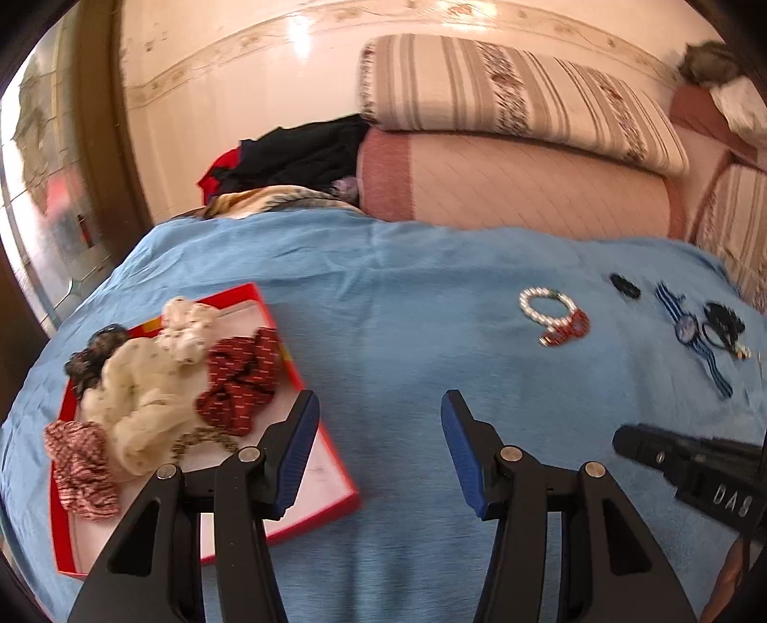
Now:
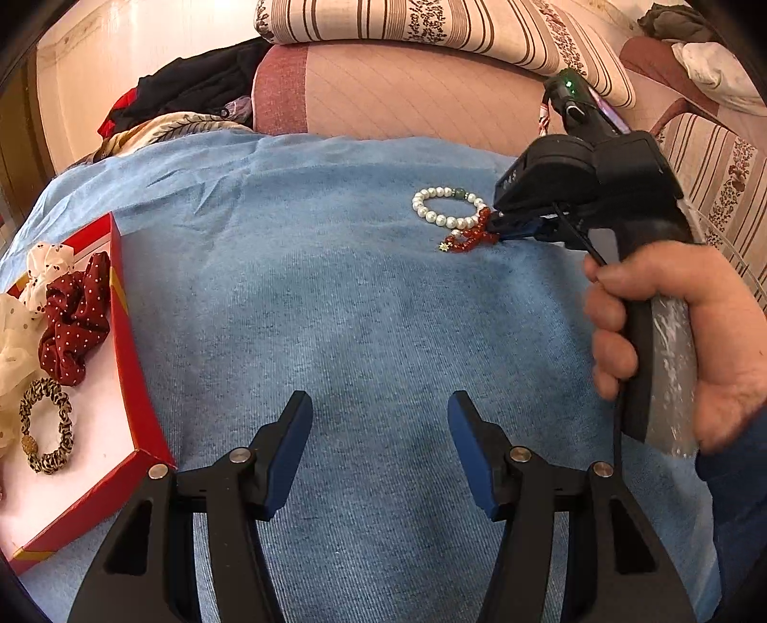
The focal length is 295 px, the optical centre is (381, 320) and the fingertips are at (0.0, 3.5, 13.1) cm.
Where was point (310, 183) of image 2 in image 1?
[438, 282]
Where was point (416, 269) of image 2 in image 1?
[529, 363]
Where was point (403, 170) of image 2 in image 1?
[511, 273]
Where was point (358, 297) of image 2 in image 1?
[491, 386]
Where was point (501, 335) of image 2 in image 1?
[589, 415]
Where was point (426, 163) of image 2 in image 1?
[526, 264]
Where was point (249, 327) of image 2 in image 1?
[413, 405]
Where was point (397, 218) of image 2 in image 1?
[510, 317]
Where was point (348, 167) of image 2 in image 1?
[469, 271]
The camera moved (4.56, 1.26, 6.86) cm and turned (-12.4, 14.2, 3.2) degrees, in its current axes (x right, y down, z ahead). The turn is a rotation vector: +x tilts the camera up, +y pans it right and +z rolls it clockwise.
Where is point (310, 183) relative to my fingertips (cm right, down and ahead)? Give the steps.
In image 1: (438, 282)
Lens distortion: too large to triangulate
Depth: about 24.8 cm
Right of the camera: about -6.6 cm
Down from the camera: about -12.8 cm
Offset = (right, down, depth) - fingertips = (-6.6, -12.8, 24.8) - (0.0, 3.5, 13.1) = (-6.6, -16.3, 11.7) cm
Between the fingers? no
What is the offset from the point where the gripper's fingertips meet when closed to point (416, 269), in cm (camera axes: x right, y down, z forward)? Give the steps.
In image 1: (529, 363)
Lens distortion: too large to triangulate
Depth: about 19.3 cm
Right of the camera = (x - centre x) * depth / focal length = (416 - 381) * 19.3 / 295 = 2.3 cm
Down from the camera = (y - centre y) * depth / focal length = (269 - 320) * 19.3 / 295 = -3.3 cm
Offset = (right, down, depth) - fingertips = (2.3, -3.3, 19.3) - (0.0, 3.5, 13.1) = (2.3, -6.8, 6.2) cm
Between the fingers? no
